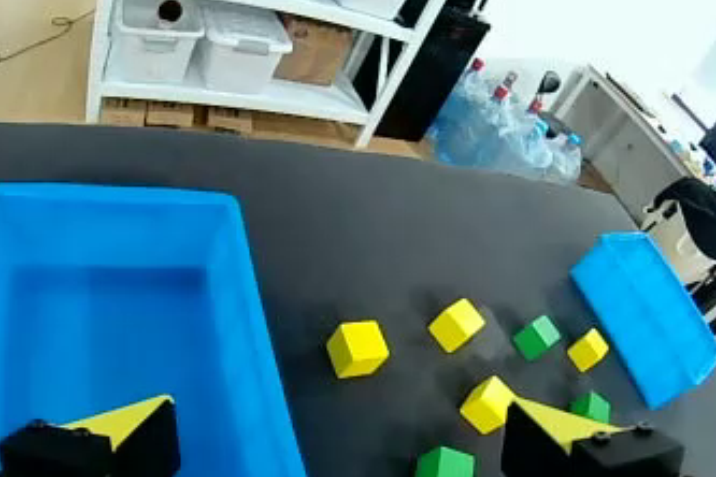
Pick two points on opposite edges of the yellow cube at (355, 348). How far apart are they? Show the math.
Physical span ≈ 4.1 cm
Edges: (330, 358), (384, 337)
Span in pixels = √((384 - 330)² + (358 - 337)²) = 58 px
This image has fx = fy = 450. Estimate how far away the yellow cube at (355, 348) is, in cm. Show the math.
Distance = focal length × physical span / span in pixels = 450 × 4.1 / 58 = 31.8 cm
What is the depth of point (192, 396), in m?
0.261
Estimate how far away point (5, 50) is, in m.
1.446
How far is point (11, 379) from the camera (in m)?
0.212
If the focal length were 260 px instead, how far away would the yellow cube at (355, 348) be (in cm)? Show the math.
Distance = focal length × physical span / span in pixels = 260 × 4.1 / 58 = 18.4 cm
